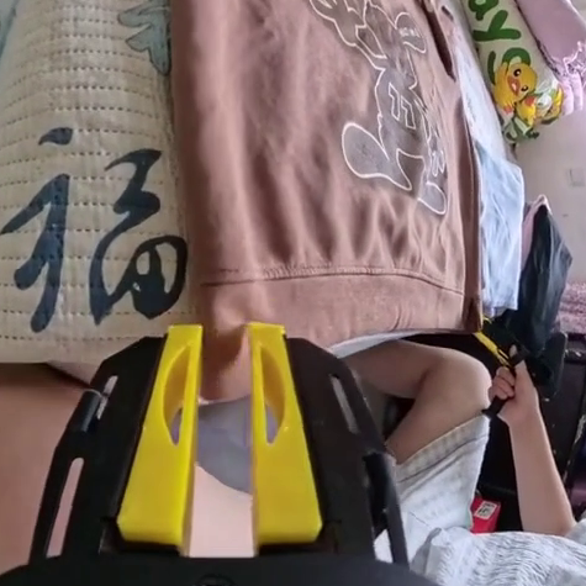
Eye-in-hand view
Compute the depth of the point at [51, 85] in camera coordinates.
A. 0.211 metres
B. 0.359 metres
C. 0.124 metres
C. 0.124 metres
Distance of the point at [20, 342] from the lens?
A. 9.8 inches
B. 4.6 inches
B. 4.6 inches
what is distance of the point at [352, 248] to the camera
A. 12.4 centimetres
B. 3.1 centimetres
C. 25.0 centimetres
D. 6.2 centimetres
C. 25.0 centimetres
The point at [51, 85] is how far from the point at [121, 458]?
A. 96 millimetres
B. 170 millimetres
B. 170 millimetres
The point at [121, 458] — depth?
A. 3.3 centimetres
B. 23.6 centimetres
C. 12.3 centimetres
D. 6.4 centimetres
D. 6.4 centimetres
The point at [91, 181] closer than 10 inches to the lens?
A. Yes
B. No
A. Yes
